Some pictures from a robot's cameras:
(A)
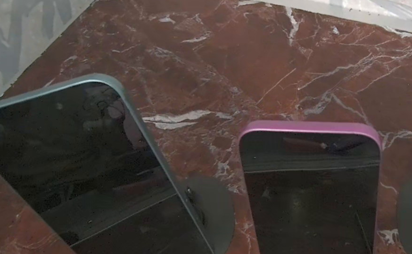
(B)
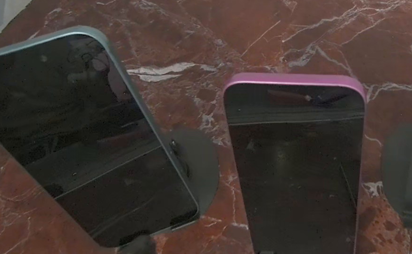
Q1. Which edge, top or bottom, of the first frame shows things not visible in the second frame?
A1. top

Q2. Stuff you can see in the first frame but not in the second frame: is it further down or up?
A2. up

